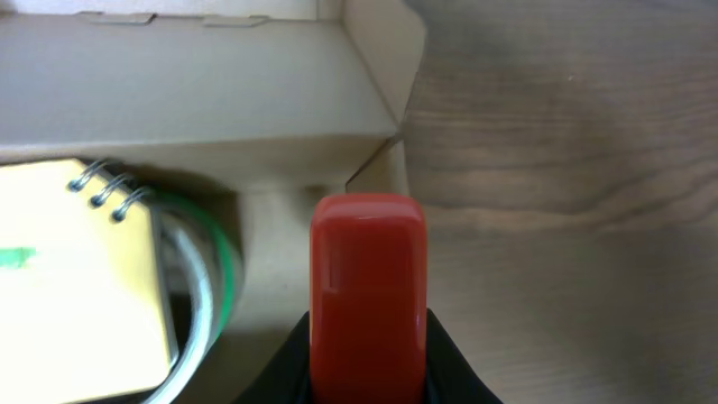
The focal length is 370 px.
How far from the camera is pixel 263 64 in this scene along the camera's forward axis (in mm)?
167

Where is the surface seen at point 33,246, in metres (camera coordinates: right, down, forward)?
(-0.104, 0.014, 0.113)

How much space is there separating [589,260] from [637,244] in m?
0.047

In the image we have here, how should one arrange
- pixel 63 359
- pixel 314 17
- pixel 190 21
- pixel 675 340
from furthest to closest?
pixel 675 340 → pixel 314 17 → pixel 190 21 → pixel 63 359

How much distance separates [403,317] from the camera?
0.068 metres

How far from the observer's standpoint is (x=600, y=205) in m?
0.273

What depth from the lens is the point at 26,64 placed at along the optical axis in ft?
0.482

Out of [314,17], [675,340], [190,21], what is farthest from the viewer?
[675,340]

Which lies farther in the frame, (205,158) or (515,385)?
(515,385)

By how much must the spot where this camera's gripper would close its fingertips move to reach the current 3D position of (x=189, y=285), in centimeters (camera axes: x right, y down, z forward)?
(-6.4, -0.3, 4.0)

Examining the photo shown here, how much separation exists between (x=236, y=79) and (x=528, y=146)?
0.208m

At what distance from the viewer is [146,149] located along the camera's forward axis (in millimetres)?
123

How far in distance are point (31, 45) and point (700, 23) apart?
479mm

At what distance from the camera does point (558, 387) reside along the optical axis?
0.248 meters

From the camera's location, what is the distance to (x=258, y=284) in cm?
21.2

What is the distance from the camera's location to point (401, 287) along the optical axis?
0.221 feet

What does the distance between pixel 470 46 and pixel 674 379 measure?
29.0 centimetres

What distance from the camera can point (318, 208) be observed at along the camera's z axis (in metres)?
0.072

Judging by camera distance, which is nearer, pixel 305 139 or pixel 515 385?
pixel 305 139

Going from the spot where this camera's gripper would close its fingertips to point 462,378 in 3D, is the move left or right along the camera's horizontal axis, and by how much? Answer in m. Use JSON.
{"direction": "right", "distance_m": 0.018}

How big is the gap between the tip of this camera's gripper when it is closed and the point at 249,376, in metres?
0.142

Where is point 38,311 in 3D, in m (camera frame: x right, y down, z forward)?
(-0.101, 0.034, 0.113)

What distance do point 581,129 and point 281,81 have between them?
0.777ft

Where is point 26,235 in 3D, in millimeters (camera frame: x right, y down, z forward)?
(-105, 10, 113)

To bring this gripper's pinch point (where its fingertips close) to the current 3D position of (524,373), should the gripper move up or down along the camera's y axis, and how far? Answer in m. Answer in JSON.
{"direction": "down", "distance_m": 0.081}

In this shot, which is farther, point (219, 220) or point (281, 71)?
point (219, 220)

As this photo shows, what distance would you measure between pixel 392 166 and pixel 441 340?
76 mm
